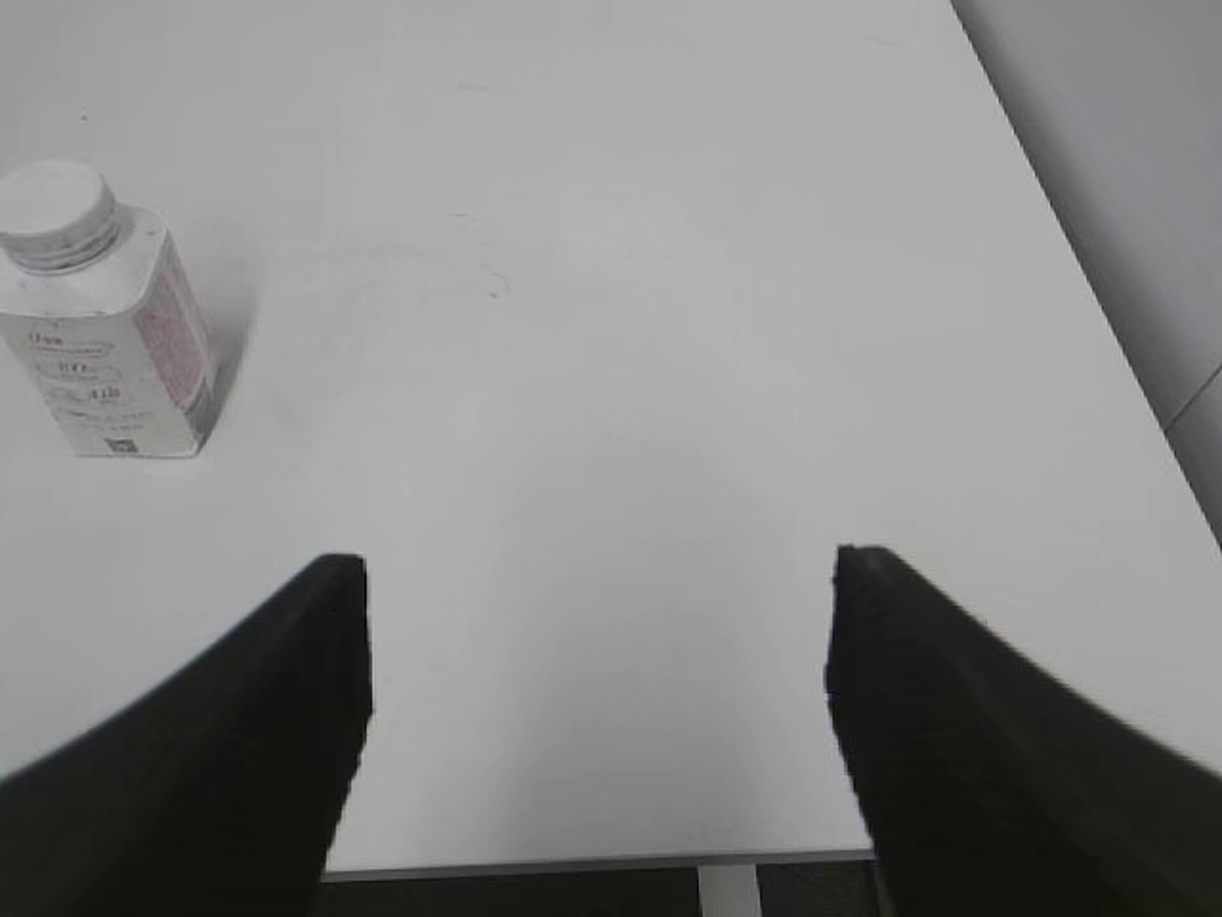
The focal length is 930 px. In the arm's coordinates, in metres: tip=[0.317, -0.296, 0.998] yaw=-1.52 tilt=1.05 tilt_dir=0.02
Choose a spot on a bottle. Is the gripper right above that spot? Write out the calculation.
Bottle: pixel (100, 314)
Spot straight below the gripper: (556, 914)
Gap right in the picture ≈ -0.166 m
Gap up in the picture ≈ 0.179 m
Picture right, in the arm's axes = (cos(yaw), sin(yaw)) = (cos(-1.52), sin(-1.52)) = (0.051, -0.999)
Picture up, in the arm's axes = (-sin(yaw), cos(yaw)) = (0.999, 0.051)
Move = gap right × picture right + gap up × picture up = -0.166 × (0.051, -0.999) + 0.179 × (0.999, 0.051) = (0.170, 0.175) m
Goal = tip + move = (0.317, -0.296) + (0.170, 0.175) = (0.487, -0.121) m
Distance to move = √(0.170² + 0.175²) = 0.244 m
Lined up (within 0.02 m)? 0.244 ≥ 0.02, so no
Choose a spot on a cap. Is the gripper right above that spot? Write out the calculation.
Cap: pixel (58, 205)
Spot straight below the gripper: (556, 914)
Gap right in the picture ≈ -0.176 m
Gap up in the picture ≈ 0.201 m
Picture right, in the arm's axes = (cos(yaw), sin(yaw)) = (cos(-1.52), sin(-1.52)) = (0.051, -0.999)
Picture up, in the arm's axes = (-sin(yaw), cos(yaw)) = (0.999, 0.051)
Move = gap right × picture right + gap up × picture up = -0.176 × (0.051, -0.999) + 0.201 × (0.999, 0.051) = (0.192, 0.186) m
Goal = tip + move = (0.317, -0.296) + (0.192, 0.186) = (0.509, -0.110) m
Distance to move = √(0.192² + 0.186²) = 0.267 m
Lined up (within 0.02 m)? 0.267 ≥ 0.02, so no
